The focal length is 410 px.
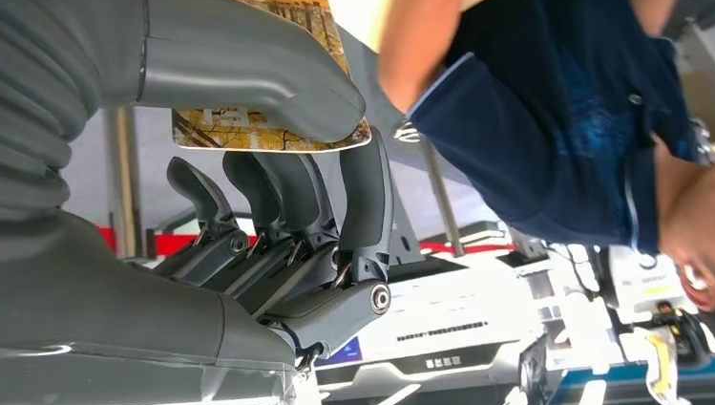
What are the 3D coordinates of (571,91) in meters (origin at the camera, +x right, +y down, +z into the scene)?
(0.252, -0.131, 0.490)

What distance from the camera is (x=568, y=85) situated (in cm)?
49.2

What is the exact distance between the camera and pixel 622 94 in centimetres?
49.4

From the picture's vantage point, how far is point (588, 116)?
1.588ft

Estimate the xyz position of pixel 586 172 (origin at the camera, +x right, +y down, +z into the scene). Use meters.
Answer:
(0.264, -0.035, 0.478)

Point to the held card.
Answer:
[267, 124]

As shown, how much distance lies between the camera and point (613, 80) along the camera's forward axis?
49.6cm

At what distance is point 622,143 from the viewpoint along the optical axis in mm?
482

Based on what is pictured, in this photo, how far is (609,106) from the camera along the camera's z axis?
0.489 metres

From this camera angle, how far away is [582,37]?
1.647ft

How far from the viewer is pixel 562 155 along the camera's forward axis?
0.478 meters
